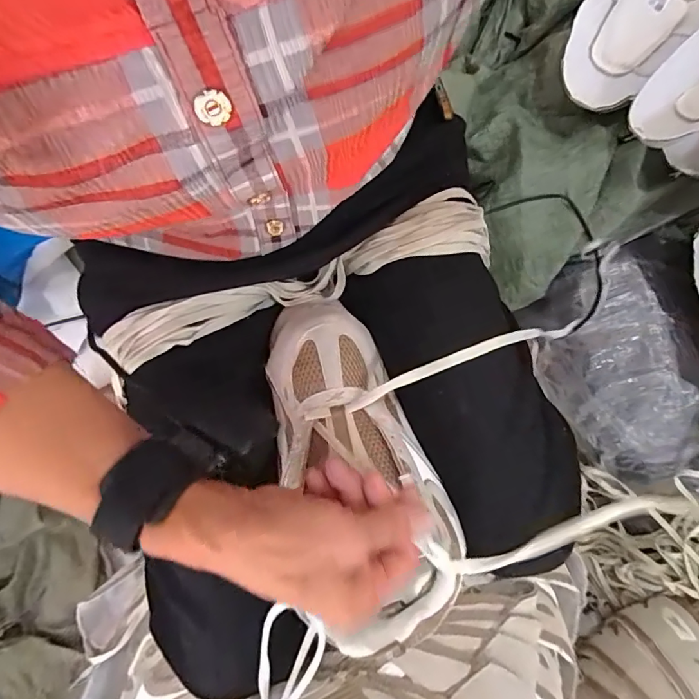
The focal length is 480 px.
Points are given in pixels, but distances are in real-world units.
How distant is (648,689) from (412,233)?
0.623 meters

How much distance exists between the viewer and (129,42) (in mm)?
156

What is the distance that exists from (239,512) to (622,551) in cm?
66.3

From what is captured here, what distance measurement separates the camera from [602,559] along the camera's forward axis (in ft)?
2.303

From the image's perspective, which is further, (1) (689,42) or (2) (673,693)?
(2) (673,693)

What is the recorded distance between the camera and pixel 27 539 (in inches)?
28.71

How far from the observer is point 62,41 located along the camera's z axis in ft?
0.496

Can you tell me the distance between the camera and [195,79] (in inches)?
6.39

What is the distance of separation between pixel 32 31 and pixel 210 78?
0.051 m

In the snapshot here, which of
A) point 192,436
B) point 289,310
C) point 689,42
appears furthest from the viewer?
point 689,42

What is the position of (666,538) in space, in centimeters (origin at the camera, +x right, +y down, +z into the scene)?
(44.2, 25.8, 64.8)

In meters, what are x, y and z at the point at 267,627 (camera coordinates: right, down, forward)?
(-0.051, 0.183, 0.353)

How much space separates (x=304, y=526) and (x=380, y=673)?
0.692 feet

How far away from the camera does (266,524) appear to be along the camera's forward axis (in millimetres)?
250

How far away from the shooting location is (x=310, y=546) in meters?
0.248

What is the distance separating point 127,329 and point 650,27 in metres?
0.723

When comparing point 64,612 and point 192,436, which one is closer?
point 192,436

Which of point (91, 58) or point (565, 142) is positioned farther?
point (565, 142)

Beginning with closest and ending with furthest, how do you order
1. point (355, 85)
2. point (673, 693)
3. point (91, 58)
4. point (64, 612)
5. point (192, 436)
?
point (91, 58) < point (355, 85) < point (192, 436) < point (673, 693) < point (64, 612)

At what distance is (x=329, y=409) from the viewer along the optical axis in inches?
14.25

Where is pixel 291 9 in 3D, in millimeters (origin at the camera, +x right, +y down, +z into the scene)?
(-19, -115, 151)

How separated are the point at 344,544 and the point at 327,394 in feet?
0.437

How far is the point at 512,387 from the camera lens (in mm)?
381
